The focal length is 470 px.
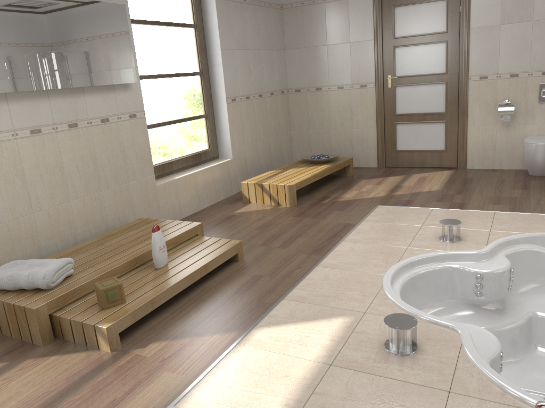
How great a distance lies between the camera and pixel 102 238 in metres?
3.47

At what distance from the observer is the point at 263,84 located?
5810mm

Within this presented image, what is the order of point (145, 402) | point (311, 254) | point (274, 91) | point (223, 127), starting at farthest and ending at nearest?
point (274, 91) > point (223, 127) > point (311, 254) > point (145, 402)

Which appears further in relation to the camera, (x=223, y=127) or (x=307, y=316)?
(x=223, y=127)

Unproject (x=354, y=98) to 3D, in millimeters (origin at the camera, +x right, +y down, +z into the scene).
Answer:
(1038, -1342, 5995)

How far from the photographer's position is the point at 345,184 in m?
5.37

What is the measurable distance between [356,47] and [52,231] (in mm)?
4166

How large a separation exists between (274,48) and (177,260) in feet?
12.4

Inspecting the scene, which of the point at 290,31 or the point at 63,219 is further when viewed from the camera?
the point at 290,31

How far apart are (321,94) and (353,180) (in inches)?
54.9

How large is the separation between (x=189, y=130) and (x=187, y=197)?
76 cm

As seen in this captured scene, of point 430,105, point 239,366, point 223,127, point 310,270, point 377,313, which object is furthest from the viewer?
point 430,105

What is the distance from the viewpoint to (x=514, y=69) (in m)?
5.08

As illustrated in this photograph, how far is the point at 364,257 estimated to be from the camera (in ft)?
10.7

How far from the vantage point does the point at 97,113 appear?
3614 mm

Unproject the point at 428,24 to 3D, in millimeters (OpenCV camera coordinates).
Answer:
(1779, -2053, 5394)

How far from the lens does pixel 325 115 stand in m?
6.24

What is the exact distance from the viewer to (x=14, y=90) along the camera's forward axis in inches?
116

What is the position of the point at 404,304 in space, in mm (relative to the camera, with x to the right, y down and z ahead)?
(710, 539, 2534)

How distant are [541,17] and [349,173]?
2.56m

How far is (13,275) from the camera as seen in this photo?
2626 millimetres

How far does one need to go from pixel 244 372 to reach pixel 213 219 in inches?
96.9

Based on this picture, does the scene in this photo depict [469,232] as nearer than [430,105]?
Yes
